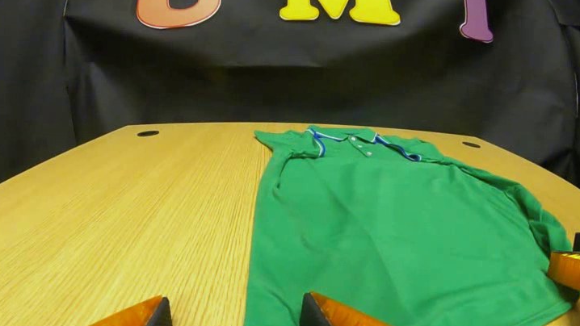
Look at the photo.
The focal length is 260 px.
Question: what is distance of the light wooden table at (x=83, y=222) to the camera
Use mm. Leave out the unit.
Answer: 189

Question: Between the green short-sleeved polo shirt at (x=390, y=246) and the point at (x=245, y=59), what's closest to the camera?
Answer: green short-sleeved polo shirt at (x=390, y=246)

Question: Work out how far the point at (x=425, y=220) is from the camera's viewpoint. Use mm. Leave out the unit.
Answer: 234

Question: Which is at a greater distance from the camera, the point at (x=240, y=156) or the point at (x=338, y=194)?
Answer: point at (x=240, y=156)

Question: What distance is the point at (x=333, y=235) from the camera at, in mm? Leave out the unit.
Answer: 209

Question: Tell me which of the point at (x=290, y=325) and the point at (x=139, y=114) is more distant from the lens.
Answer: point at (x=139, y=114)

